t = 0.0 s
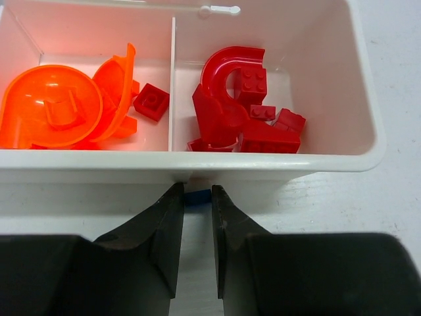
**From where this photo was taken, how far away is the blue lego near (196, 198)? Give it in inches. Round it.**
6

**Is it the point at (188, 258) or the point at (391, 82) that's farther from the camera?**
point at (391, 82)

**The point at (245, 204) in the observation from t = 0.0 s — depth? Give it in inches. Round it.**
6

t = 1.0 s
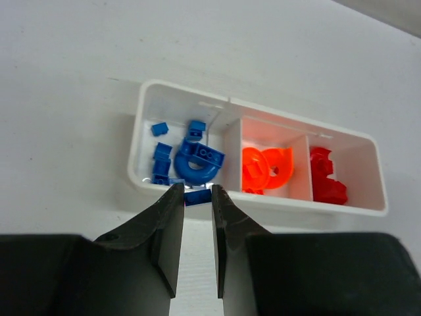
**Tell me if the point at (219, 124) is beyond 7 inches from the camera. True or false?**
true

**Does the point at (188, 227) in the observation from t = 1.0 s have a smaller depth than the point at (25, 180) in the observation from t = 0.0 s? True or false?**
false

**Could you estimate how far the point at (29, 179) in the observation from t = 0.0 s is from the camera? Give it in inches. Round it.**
5

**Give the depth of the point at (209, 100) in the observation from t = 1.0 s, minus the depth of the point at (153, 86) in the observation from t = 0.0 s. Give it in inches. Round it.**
3

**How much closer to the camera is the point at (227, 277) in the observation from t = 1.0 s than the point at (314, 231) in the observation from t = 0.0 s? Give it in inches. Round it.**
3

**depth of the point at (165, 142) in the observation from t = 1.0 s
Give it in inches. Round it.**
11

